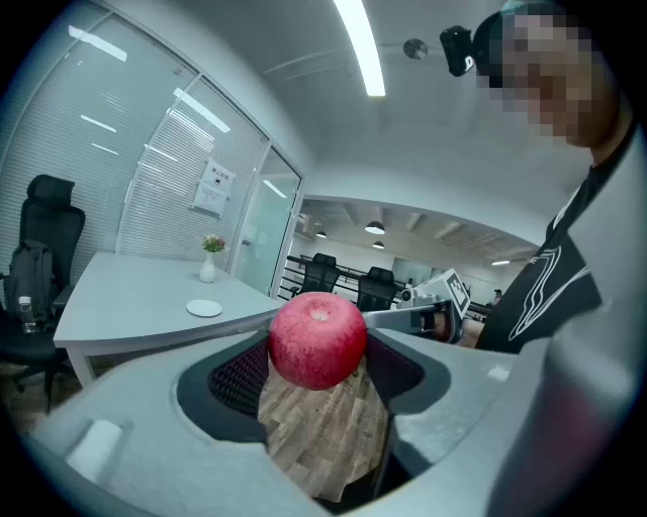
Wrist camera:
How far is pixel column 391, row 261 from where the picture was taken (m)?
around 5.195 metres

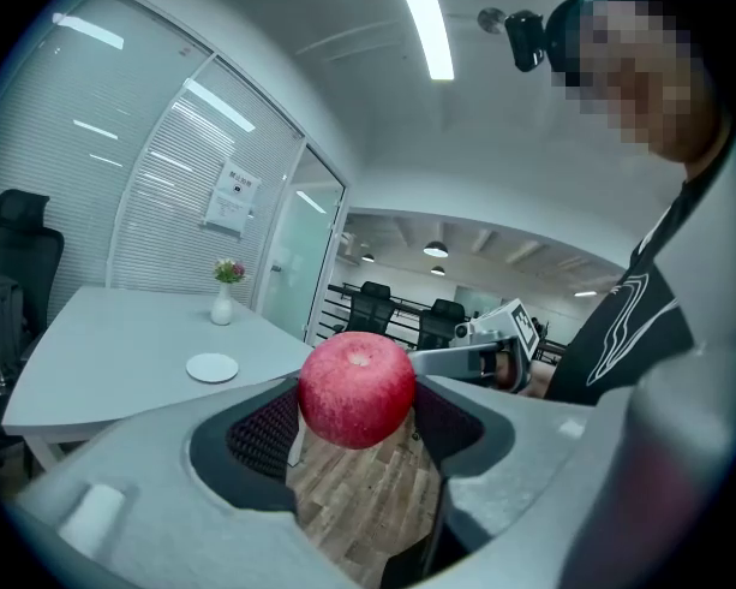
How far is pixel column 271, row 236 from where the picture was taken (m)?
around 1.468 metres

